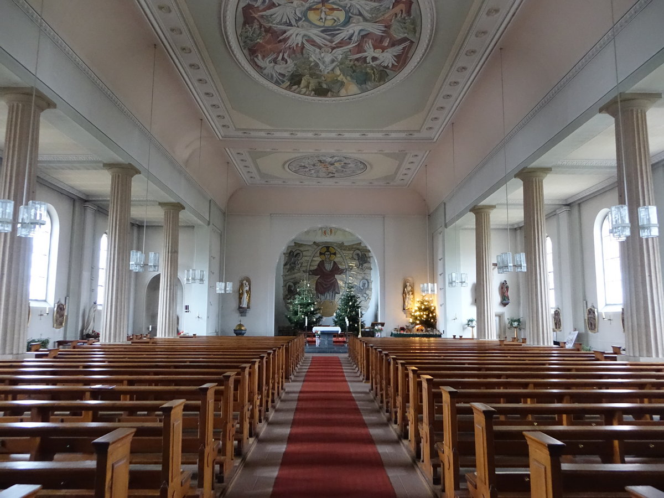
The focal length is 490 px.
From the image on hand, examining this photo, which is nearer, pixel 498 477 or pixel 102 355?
pixel 498 477

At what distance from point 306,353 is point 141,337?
655 centimetres

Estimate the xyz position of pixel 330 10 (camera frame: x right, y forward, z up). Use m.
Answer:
(-0.03, 9.31, 4.50)

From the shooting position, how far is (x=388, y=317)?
20.5m

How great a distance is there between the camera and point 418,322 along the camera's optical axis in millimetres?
19688

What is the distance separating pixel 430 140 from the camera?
14.7m

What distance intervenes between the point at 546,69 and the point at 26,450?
9.78 meters

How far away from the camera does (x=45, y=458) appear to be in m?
2.90

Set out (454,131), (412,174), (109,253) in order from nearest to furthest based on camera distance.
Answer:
(109,253)
(454,131)
(412,174)

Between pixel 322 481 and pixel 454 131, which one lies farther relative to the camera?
pixel 454 131

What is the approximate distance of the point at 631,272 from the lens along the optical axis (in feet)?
23.8

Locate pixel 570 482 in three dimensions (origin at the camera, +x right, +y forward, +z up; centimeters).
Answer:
(103, 213, -101)

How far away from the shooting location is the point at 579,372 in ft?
16.3

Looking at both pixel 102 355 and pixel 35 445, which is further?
pixel 102 355

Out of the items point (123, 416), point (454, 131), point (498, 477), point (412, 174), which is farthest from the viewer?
point (412, 174)

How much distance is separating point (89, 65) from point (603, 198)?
48.0 feet

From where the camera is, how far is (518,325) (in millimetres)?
20562

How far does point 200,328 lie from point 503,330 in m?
12.7

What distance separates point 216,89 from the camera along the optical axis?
1168 cm

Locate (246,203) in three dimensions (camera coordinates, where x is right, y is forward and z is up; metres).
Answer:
(-3.66, 21.12, 1.96)

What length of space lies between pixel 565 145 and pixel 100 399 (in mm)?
9356

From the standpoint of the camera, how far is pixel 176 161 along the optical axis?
14.3 metres

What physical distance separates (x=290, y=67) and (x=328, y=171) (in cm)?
776
